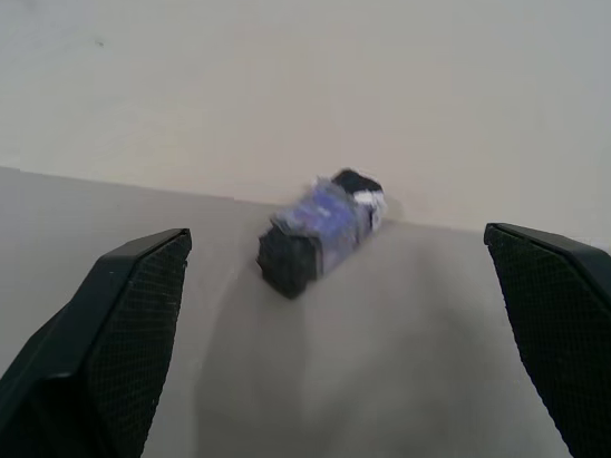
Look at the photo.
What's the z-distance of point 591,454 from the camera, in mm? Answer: about 67 mm
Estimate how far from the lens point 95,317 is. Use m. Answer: about 0.061 m
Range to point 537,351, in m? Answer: about 0.080 m
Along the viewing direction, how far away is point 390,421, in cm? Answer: about 9.0 cm
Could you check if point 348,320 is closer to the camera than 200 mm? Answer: yes
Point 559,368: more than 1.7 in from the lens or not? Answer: yes
